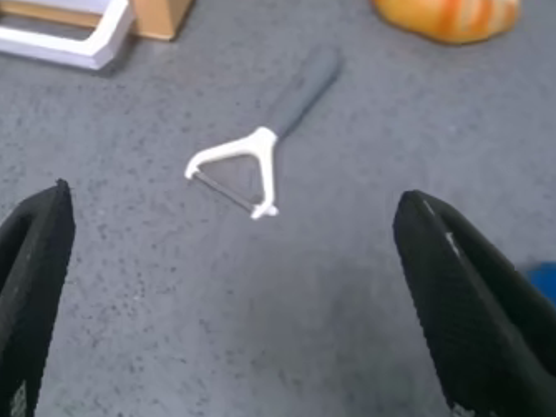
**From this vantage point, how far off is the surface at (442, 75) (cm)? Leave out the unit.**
41.5

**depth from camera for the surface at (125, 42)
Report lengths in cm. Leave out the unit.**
43.3

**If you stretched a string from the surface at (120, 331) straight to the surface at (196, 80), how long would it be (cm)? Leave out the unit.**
20.0

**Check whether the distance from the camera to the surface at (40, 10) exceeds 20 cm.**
Yes.

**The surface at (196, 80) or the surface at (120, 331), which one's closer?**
surface at (120, 331)

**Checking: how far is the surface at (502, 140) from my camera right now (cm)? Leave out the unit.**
39.0

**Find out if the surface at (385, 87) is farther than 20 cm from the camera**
Yes.

